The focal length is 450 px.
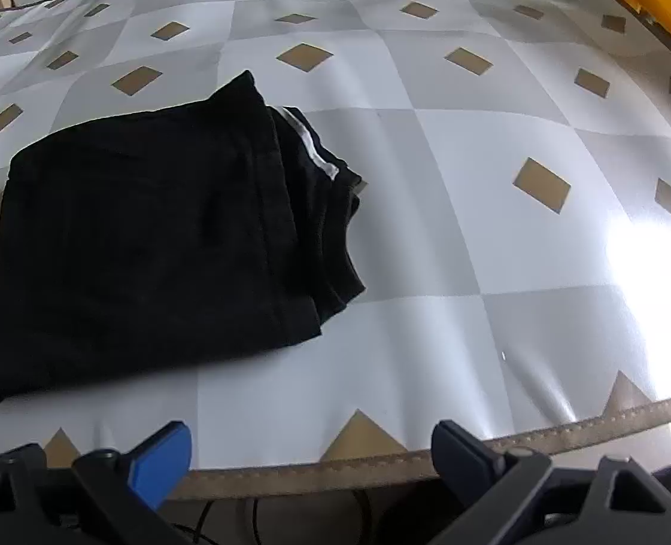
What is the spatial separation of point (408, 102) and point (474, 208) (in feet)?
0.428

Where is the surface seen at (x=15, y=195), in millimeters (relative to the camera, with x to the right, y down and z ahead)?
(-256, -71, 290)

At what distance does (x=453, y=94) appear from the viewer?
1.275 feet

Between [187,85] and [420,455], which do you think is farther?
[187,85]

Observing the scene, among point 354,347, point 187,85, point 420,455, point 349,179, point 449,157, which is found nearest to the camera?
point 420,455

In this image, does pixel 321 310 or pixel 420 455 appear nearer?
pixel 420 455

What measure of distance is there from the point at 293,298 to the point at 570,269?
193mm

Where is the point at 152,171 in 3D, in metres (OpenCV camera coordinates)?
(-0.126, -0.073, 0.290)

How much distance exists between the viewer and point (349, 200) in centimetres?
27.2

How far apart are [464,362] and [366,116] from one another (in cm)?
22.1

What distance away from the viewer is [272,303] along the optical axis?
243 millimetres

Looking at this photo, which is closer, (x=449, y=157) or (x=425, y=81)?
(x=449, y=157)

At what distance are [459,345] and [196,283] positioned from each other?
0.508 ft

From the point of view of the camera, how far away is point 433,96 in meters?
0.384

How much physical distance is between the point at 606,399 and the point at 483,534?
227mm

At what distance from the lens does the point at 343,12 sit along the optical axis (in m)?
0.557

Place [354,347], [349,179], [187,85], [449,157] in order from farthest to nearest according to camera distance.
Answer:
[187,85], [449,157], [349,179], [354,347]

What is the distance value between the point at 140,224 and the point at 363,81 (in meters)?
0.243

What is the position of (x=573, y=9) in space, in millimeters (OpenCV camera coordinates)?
(408, -463, 587)

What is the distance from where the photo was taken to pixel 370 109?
1.202ft

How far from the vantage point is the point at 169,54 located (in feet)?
1.423

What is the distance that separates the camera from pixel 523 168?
13.25 inches

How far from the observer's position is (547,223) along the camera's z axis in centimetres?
30.5
